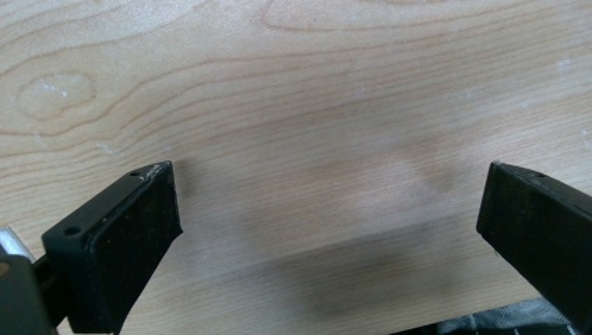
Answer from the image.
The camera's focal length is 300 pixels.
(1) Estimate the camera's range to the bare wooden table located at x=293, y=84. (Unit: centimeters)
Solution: 9.3 centimeters
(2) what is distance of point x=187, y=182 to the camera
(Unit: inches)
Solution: 4.0 inches
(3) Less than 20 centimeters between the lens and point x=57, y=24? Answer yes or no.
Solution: yes
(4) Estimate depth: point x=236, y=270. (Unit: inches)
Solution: 4.6 inches
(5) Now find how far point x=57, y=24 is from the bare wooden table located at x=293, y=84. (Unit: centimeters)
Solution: 6.9 centimeters
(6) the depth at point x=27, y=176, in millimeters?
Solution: 100 millimeters
